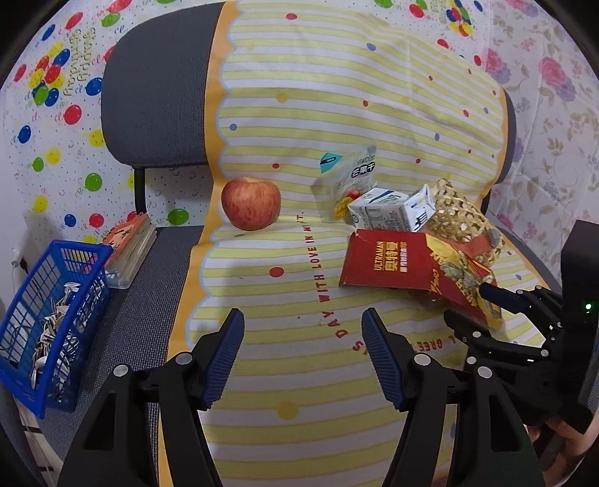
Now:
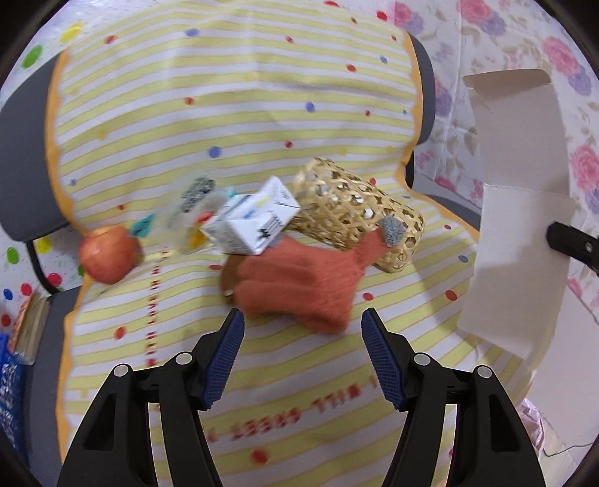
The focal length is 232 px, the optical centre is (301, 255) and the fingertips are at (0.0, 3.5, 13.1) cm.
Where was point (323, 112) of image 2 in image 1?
[443, 143]
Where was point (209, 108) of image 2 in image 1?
[377, 114]
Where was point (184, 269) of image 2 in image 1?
[335, 233]
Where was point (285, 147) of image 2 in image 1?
[415, 162]
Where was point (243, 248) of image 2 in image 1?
[403, 227]
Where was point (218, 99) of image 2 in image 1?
[384, 109]
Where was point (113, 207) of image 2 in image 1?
[268, 163]
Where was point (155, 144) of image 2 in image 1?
[332, 125]
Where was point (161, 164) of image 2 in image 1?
[331, 143]
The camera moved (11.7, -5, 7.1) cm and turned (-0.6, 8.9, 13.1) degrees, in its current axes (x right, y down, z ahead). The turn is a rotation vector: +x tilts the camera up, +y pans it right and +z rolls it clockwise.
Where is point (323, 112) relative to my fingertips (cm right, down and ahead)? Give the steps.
Same point in image 1: (443, 143)
Lens distortion: too large to triangulate
Depth by eye ≈ 27.0 cm
Right of the camera ≈ 2.9 cm
Down from the camera ≈ -19.2 cm
From the fingertips = (right, down, depth) - fingertips = (2.9, -19.2, 27.0) - (0.0, 3.5, 13.1) = (2.9, -22.7, 13.9) cm
Is that point where the fingertips would close? no
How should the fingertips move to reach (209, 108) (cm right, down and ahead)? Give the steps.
Same point in image 1: (377, 114)
Lens distortion: too large to triangulate
Depth by eye ≈ 20.2 cm
Right of the camera ≈ -10.1 cm
Down from the camera ≈ -16.2 cm
From the fingertips = (right, down, depth) - fingertips = (-10.1, -16.2, 20.2) - (0.0, 3.5, 13.1) = (-10.1, -19.7, 7.1) cm
Is that point where the fingertips would close? no
